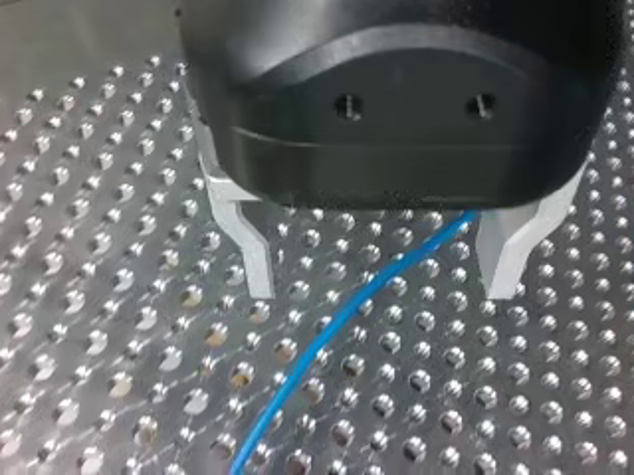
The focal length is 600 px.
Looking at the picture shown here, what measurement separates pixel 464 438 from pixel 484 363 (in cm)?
3.4

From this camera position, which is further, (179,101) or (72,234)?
(179,101)

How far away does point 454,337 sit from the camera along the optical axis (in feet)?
0.846

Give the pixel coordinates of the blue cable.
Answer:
(365,293)

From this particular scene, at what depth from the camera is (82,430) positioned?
0.213 m

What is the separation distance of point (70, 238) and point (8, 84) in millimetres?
94

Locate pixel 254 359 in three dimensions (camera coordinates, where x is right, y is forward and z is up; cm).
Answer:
(-2.5, 23.8, -4.8)

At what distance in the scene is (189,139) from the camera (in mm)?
294

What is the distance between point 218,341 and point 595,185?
0.219m

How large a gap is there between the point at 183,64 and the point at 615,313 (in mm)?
248

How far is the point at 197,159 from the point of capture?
0.287 metres

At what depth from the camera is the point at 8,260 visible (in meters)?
0.244

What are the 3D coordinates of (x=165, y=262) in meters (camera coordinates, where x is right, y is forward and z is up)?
(-0.063, 0.254, -0.010)

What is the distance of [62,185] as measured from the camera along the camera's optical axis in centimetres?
26.8

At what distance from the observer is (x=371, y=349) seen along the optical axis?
0.249 metres

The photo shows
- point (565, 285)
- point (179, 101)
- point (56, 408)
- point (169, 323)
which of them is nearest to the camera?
point (56, 408)

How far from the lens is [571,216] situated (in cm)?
30.7

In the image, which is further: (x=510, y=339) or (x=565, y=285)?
(x=565, y=285)
